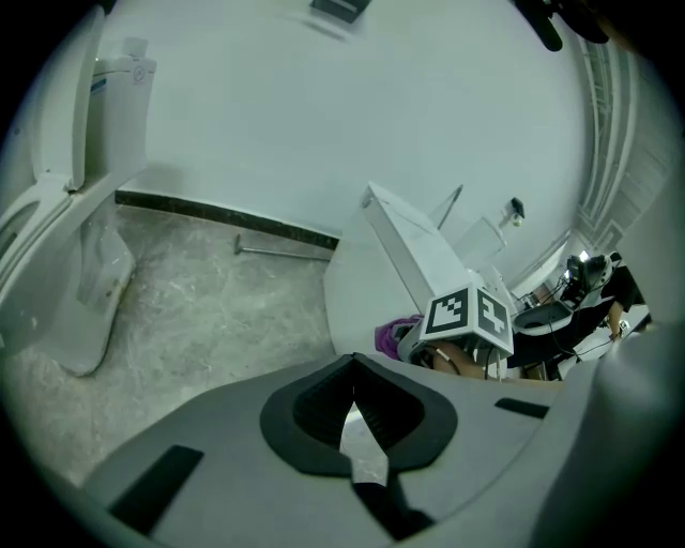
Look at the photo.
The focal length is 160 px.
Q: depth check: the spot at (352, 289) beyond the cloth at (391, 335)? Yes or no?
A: Yes.
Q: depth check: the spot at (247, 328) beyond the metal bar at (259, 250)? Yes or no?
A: No.
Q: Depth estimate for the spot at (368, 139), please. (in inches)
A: About 23.1in.
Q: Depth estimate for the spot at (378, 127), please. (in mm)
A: About 548mm.
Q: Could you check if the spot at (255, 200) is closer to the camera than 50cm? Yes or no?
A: No.
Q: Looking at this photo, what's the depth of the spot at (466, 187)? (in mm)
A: About 848mm.
